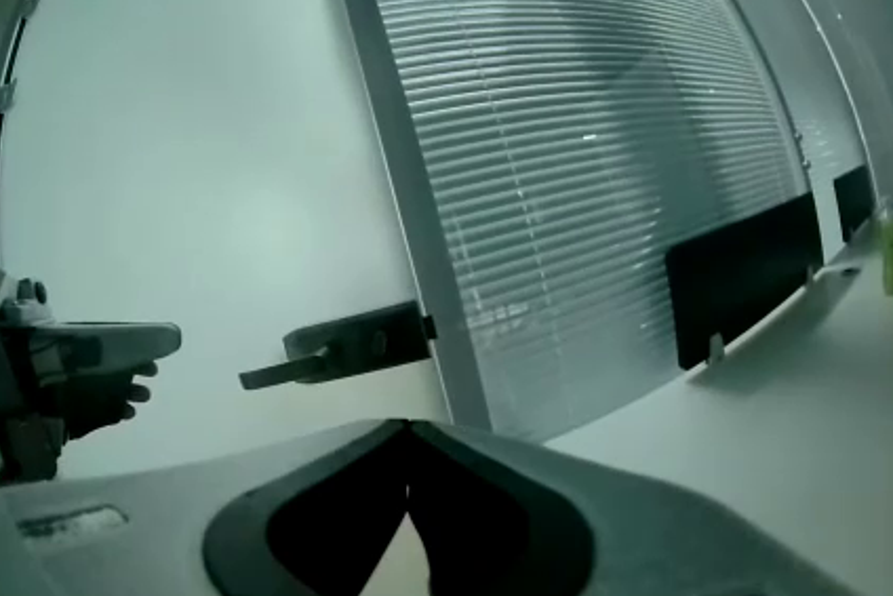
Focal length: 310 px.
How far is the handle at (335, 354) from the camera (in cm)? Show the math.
True size: about 6.8 cm
Edge pixels: (328, 323), (342, 378)
Size in pixels = sqrt((342 - 328)^2 + (378 - 323)^2) = 57 px
Depth = focal length * true size / size in pixels = 310 * 6.8 / 57 = 37.0 cm
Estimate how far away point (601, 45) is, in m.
0.52
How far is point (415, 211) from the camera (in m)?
0.46
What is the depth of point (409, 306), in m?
0.36
